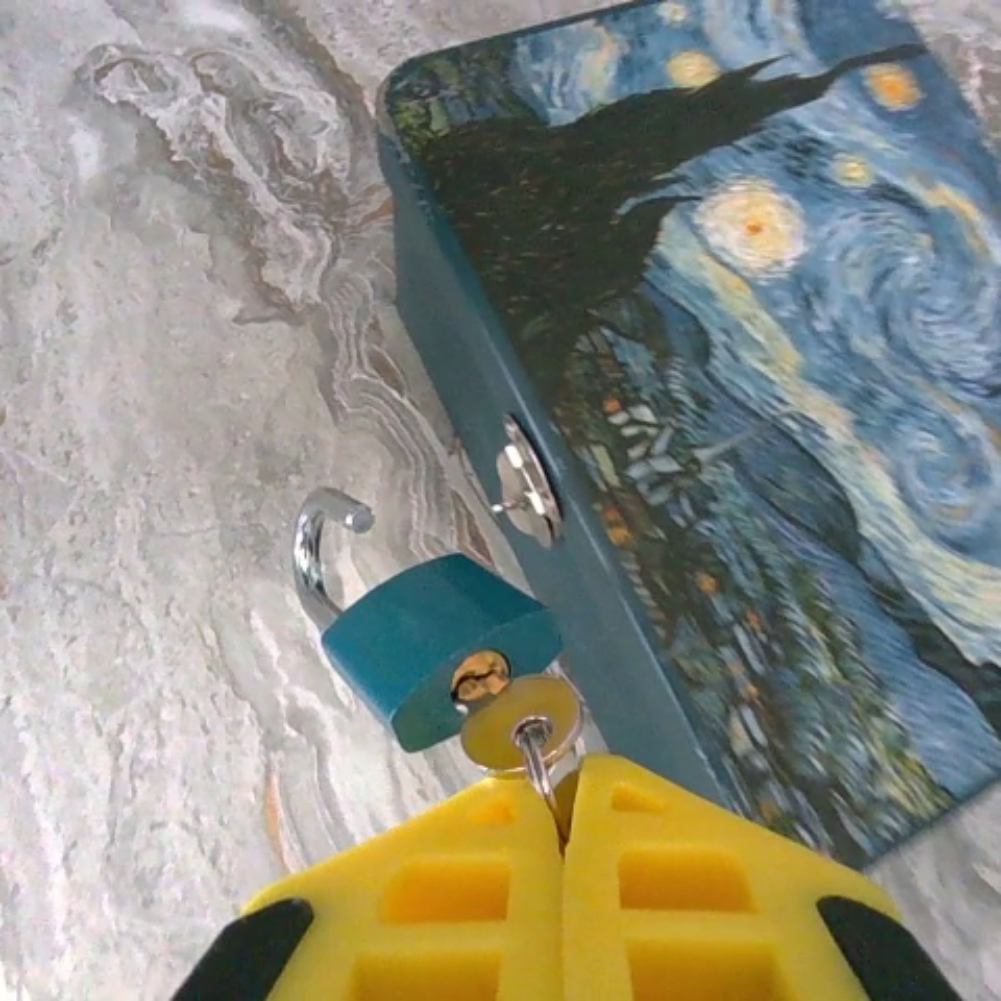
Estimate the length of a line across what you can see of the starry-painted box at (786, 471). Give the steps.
Real span: about 17.3 cm
Endpoints: (487, 38), (999, 779)
Span in the image = sqrt((999 - 487)^2 + (779 - 38)^2) = 901 px
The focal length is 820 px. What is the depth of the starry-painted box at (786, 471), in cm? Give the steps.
Distance = focal length * real span / span in the image = 820 * 17.3 / 901 = 15.7 cm
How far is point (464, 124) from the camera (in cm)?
16.1
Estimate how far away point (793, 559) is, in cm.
14.5
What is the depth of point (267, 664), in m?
0.196
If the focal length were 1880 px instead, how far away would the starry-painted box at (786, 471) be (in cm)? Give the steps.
Distance = focal length * real span / span in the image = 1880 * 17.3 / 901 = 36.1 cm
